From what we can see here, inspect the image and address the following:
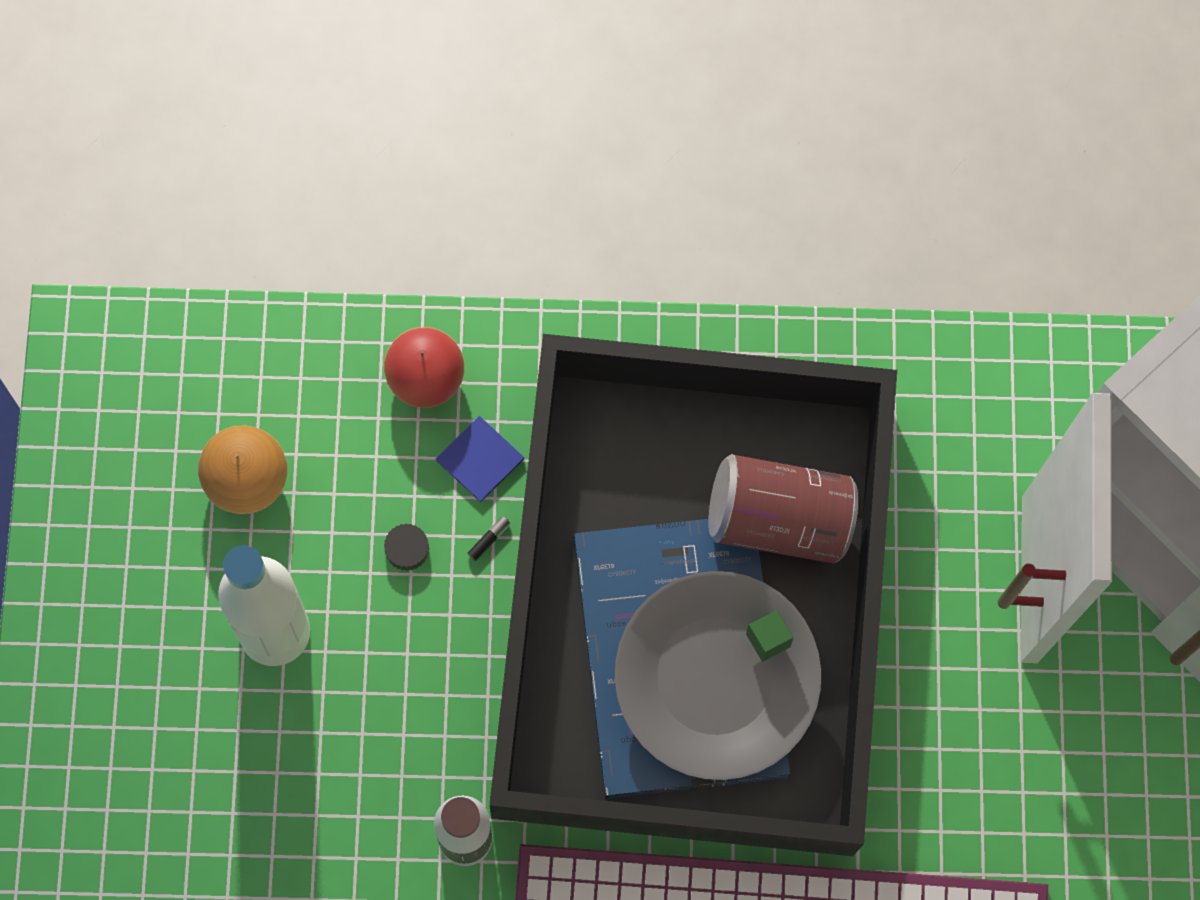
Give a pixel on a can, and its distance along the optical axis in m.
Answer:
(783, 509), 2.063 m

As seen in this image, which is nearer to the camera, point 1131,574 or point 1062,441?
point 1062,441

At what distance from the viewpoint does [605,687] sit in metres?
2.089

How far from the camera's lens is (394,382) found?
2.137 metres

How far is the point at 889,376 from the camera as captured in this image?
2118mm

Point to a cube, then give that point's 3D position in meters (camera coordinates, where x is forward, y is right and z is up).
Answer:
(769,635), at (2.050, 0.138, -0.151)

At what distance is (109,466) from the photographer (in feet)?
7.085

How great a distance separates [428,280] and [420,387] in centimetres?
86.1

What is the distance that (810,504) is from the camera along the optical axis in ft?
6.782

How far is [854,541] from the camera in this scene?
84.69 inches

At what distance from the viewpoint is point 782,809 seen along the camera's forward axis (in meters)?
2.084

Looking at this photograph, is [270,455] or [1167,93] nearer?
[270,455]

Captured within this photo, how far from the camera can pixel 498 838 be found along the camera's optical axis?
2.076 meters

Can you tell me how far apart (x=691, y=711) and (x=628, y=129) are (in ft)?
3.720

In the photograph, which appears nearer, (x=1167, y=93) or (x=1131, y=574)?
(x=1131, y=574)

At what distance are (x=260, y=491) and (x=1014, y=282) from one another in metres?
1.203

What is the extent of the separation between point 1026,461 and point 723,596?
0.304 m

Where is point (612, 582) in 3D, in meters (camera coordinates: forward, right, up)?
(2.114, 0.010, -0.111)

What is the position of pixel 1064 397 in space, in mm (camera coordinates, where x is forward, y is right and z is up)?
(2195, 405, 46)
